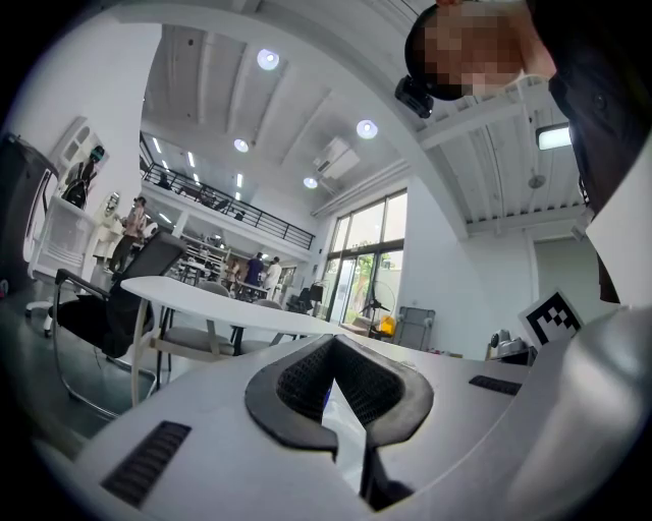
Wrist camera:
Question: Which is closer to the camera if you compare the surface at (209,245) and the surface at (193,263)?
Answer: The surface at (193,263)

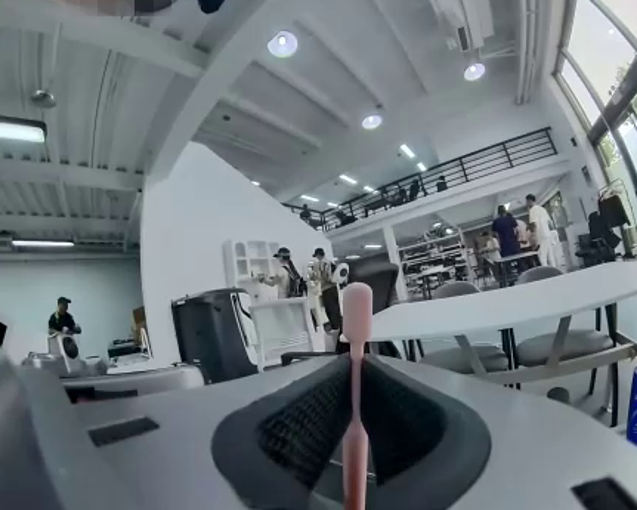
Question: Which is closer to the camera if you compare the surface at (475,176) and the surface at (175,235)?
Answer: The surface at (175,235)

